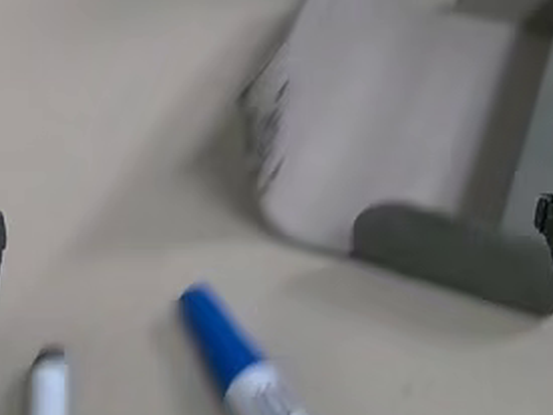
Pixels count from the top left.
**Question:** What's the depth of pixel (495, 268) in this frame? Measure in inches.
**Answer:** 8.0 inches

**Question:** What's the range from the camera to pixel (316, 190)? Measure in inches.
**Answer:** 9.2 inches

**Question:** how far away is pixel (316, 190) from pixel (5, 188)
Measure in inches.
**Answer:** 3.6 inches

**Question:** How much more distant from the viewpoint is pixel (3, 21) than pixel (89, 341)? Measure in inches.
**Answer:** 4.0 inches

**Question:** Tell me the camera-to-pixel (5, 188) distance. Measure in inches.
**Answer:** 9.1 inches

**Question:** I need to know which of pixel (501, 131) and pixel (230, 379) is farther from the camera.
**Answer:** pixel (501, 131)

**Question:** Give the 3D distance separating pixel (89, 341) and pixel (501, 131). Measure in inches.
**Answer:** 5.6 inches

